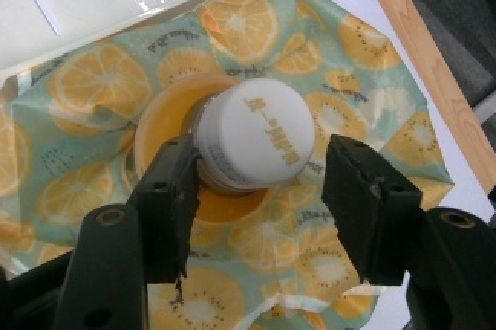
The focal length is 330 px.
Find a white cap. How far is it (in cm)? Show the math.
Pixel: (254, 132)
Endpoints: (237, 86), (274, 183)
Apparent size = √((274 − 237)² + (183 − 86)²) = 104 px
Real size ≈ 2.9 cm
Distance = focal length × real size / apparent size = 330 × 2.9 / 104 = 9.2 cm
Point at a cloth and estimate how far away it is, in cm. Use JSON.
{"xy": [46, 167], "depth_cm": 17.7}
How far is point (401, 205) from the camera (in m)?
0.072
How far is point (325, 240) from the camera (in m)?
0.193
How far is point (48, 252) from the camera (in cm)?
17.7
